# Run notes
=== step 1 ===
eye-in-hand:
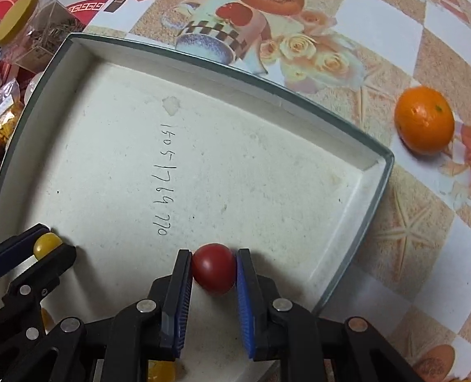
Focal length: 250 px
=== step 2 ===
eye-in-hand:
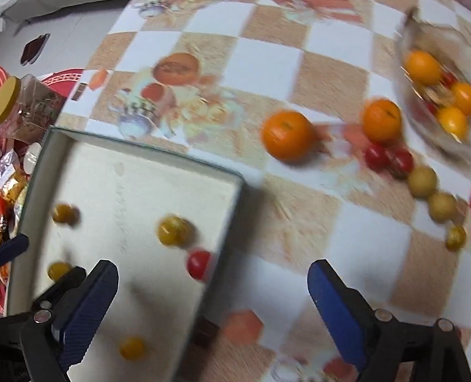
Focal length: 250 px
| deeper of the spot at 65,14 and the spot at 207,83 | spot at 65,14 |
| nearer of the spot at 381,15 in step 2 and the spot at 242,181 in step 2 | spot at 242,181 in step 2 |
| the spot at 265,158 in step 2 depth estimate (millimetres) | 197 |
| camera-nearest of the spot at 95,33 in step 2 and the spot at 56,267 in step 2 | spot at 56,267 in step 2 |
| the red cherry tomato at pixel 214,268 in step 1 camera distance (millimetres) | 108 |
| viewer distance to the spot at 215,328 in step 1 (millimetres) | 127 |
